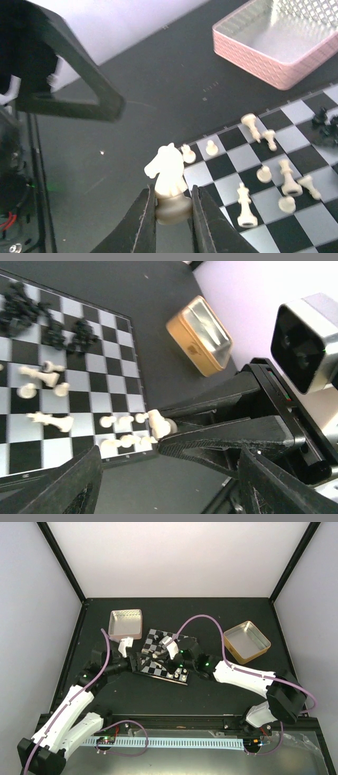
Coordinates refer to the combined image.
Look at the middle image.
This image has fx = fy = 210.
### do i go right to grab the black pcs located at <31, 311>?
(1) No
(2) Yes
1

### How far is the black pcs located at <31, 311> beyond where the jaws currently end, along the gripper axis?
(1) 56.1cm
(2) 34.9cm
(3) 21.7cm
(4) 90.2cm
3

